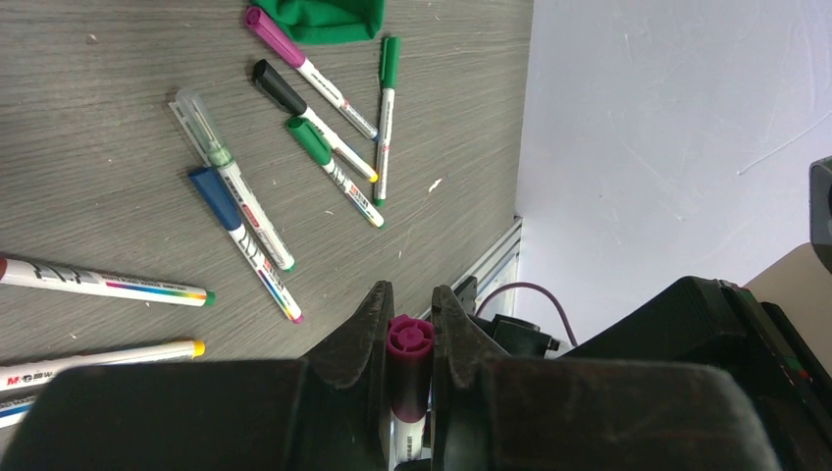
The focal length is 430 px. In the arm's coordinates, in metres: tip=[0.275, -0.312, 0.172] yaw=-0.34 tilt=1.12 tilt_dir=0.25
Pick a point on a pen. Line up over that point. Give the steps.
Pen: pixel (206, 181)
Where the gripper would land: (160, 221)
Gap right in the image ≈ 0.023 m
Gap up in the image ≈ 0.020 m
Image right, in the arm's axes = (cos(yaw), sin(yaw)) = (cos(-0.34), sin(-0.34)) = (0.943, -0.333)
Image up, in the arm's axes = (-sin(yaw), cos(yaw)) = (0.333, 0.943)
Move = gap right × image right + gap up × image up = 0.023 × (0.943, -0.333) + 0.020 × (0.333, 0.943) = (0.028, 0.011) m
New position = tip + move = (0.275, -0.312) + (0.028, 0.011) = (0.303, -0.301) m
Distance to move = √(0.028² + 0.011²) = 0.030 m
Lined up before moving (within 0.02 m)? 0.030 ≥ 0.02, so no
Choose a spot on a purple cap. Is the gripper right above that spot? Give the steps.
Purple cap: pixel (408, 367)
Where the gripper would land: (160, 221)
Gap right in the image ≈ -0.042 m (measured parallel to the ground, though from here the point appears right of the landing spot)
Gap up in the image ≈ 0.004 m
Image right, in the arm's axes = (cos(yaw), sin(yaw)) = (cos(-0.34), sin(-0.34)) = (0.943, -0.333)
Image up, in the arm's axes = (-sin(yaw), cos(yaw)) = (0.333, 0.943)
Move = gap right × image right + gap up × image up = -0.042 × (0.943, -0.333) + 0.004 × (0.333, 0.943) = (-0.038, 0.018) m
New position = tip + move = (0.275, -0.312) + (-0.038, 0.018) = (0.237, -0.294) m
Distance to move = √((-0.038)² + 0.018²) = 0.042 m
Lined up (within 0.02 m)? 0.042 ≥ 0.02, so no
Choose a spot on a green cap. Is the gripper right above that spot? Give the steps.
Green cap: pixel (390, 43)
Where the gripper would land: (160, 221)
Gap right in the image ≈ 0.198 m
Gap up in the image ≈ 0.099 m
Image right, in the arm's axes = (cos(yaw), sin(yaw)) = (cos(-0.34), sin(-0.34)) = (0.943, -0.333)
Image up, in the arm's axes = (-sin(yaw), cos(yaw)) = (0.333, 0.943)
Move = gap right × image right + gap up × image up = 0.198 × (0.943, -0.333) + 0.099 × (0.333, 0.943) = (0.220, 0.027) m
New position = tip + move = (0.275, -0.312) + (0.220, 0.027) = (0.495, -0.285) m
Distance to move = √(0.220² + 0.027²) = 0.222 m
Lined up (within 0.02 m)? 0.222 ≥ 0.02, so no
